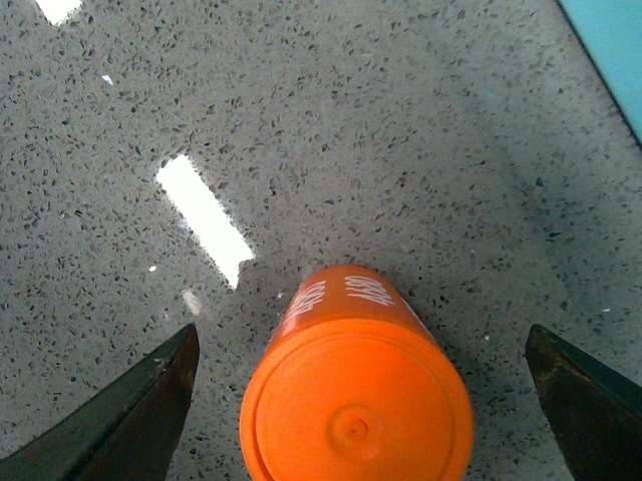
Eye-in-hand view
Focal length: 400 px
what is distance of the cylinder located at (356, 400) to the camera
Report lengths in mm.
Roughly 75 mm from the viewpoint.
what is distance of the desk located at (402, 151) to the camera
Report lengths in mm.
Roughly 151 mm from the viewpoint.
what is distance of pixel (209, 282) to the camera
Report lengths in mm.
Roughly 153 mm from the viewpoint.
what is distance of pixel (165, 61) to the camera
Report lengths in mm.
Roughly 149 mm from the viewpoint.
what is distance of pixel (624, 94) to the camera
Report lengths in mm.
Roughly 134 mm from the viewpoint.
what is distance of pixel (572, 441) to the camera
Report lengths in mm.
Roughly 84 mm from the viewpoint.
